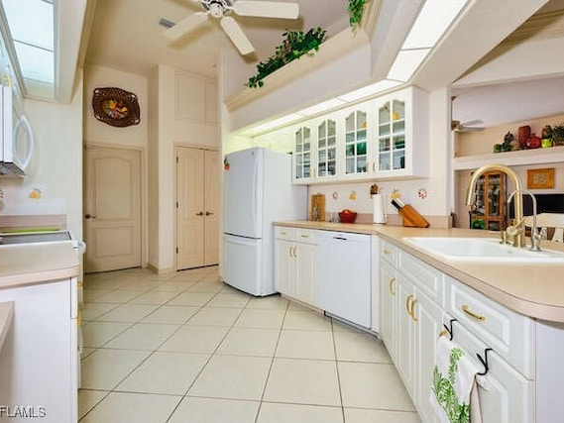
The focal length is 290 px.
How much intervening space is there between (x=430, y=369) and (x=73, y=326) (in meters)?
1.40

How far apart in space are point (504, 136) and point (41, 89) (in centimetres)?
825

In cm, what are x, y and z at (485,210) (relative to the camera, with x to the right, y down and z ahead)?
(499, -2, 697)

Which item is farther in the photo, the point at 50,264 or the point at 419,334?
the point at 419,334

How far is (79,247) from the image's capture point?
214 centimetres

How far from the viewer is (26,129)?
7.99 ft

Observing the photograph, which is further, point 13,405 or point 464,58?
point 464,58

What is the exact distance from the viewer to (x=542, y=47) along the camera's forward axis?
2060mm

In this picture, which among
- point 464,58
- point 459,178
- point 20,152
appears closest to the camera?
point 464,58

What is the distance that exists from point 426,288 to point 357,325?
1.28 metres

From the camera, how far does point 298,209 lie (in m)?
3.62

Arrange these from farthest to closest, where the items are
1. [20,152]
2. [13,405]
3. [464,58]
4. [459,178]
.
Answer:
1. [459,178]
2. [20,152]
3. [464,58]
4. [13,405]

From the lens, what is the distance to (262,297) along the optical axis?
332 centimetres

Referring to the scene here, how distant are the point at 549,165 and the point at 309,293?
6.43 m

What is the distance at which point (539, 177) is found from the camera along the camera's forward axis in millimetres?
6097

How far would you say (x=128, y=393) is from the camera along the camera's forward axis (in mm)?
1695

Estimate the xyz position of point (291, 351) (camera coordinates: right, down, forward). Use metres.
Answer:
(0.08, 1.02, 2.13)

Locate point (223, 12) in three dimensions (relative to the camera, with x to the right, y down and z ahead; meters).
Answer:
(-0.47, -1.62, 2.40)

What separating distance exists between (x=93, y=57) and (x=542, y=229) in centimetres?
551

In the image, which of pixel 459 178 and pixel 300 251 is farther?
pixel 459 178

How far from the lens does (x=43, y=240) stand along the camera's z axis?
1.92m

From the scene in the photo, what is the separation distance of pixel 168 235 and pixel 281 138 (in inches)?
91.2

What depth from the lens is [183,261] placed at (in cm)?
473
